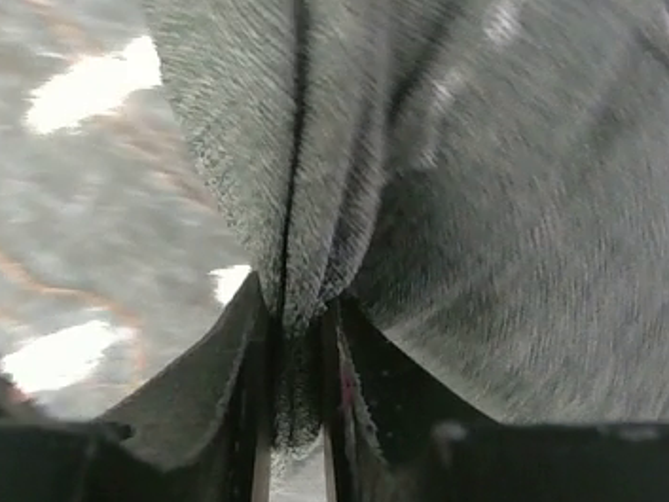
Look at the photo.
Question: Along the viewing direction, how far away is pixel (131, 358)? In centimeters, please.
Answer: 16.8 centimeters.

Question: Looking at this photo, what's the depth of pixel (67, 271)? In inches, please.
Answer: 6.0 inches.

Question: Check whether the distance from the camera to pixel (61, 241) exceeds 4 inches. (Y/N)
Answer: Y.

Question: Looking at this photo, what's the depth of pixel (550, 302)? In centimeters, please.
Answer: 15.9 centimeters.

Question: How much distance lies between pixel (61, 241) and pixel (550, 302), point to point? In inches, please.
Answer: 4.0 inches.

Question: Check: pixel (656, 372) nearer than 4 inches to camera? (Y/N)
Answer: N.

